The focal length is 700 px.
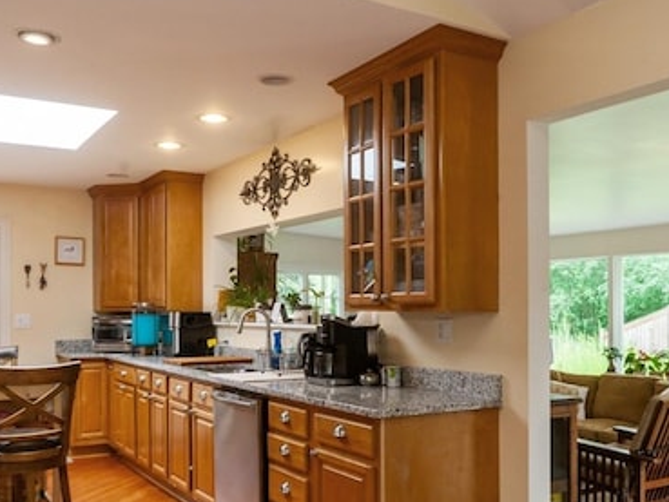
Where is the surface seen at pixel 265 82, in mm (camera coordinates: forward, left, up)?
(3484, 336, 819)

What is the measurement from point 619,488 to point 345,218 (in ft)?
7.00

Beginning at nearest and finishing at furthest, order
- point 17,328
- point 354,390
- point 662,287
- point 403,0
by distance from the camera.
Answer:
1. point 403,0
2. point 354,390
3. point 17,328
4. point 662,287

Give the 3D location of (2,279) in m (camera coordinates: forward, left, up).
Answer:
(6.07, 2.87, -0.26)

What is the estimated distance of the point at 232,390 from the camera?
3.62 meters

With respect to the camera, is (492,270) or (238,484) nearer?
(492,270)

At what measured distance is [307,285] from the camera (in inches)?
271

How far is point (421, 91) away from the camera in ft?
9.80

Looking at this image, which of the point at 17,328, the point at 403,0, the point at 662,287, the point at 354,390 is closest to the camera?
the point at 403,0

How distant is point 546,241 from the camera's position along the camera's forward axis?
2.86 metres

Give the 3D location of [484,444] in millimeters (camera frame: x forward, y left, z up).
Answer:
(2856, -623, -804)

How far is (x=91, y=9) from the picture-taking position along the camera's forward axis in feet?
8.74

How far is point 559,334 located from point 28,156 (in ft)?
21.8

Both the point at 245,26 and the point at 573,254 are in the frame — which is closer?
the point at 245,26

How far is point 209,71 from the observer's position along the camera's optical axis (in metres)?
3.34

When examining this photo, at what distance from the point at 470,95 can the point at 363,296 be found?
3.35 feet

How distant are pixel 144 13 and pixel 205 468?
2476 mm

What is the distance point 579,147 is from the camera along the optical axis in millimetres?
4622

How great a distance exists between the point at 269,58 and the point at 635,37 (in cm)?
151

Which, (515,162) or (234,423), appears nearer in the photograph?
(515,162)

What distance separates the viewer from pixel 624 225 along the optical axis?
7.78 metres

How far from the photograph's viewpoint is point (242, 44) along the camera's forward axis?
9.85 ft

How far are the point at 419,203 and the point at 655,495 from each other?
89.6 inches
